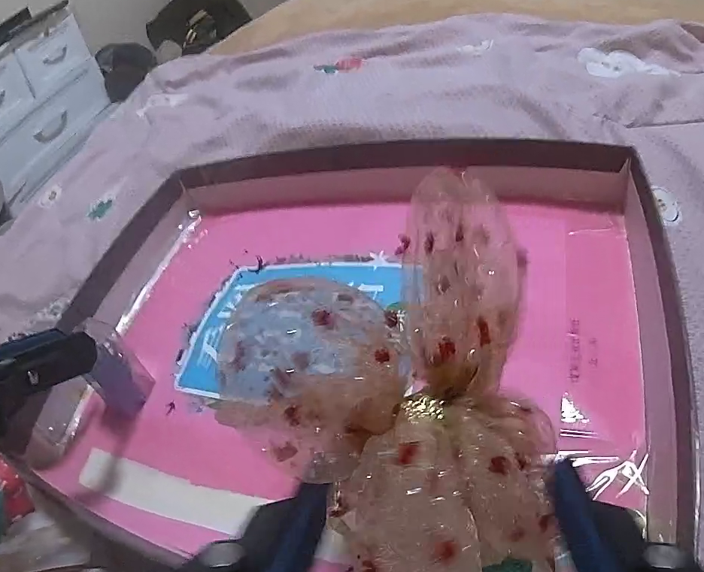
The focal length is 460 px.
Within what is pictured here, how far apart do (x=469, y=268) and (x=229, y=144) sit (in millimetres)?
326

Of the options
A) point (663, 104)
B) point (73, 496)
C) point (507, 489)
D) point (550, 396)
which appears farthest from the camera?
point (663, 104)

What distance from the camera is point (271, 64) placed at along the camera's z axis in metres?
0.55

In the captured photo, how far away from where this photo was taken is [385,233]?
0.26 meters

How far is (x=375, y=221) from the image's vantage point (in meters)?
0.27

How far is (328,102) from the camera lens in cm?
38.8

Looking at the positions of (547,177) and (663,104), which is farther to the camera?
(663,104)

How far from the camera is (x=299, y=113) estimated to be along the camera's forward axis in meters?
0.38

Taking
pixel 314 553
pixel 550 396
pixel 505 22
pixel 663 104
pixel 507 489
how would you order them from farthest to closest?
pixel 505 22, pixel 663 104, pixel 550 396, pixel 507 489, pixel 314 553

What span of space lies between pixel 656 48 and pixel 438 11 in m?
0.40

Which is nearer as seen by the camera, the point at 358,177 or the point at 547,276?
the point at 547,276

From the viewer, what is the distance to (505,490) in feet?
0.35

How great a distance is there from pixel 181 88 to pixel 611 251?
0.61m

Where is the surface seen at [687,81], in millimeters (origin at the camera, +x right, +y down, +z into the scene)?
(280, -197, 300)

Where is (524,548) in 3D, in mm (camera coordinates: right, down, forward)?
(46, 73, 107)

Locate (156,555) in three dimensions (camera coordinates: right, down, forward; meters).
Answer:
(-0.071, 0.085, 0.126)

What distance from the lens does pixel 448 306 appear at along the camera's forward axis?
0.12 metres

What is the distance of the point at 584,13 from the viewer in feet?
1.78

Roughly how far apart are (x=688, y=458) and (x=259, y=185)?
0.29 metres

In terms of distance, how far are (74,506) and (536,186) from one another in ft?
0.91

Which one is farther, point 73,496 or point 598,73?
point 598,73

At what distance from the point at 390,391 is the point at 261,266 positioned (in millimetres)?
161

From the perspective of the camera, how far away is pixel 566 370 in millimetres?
166
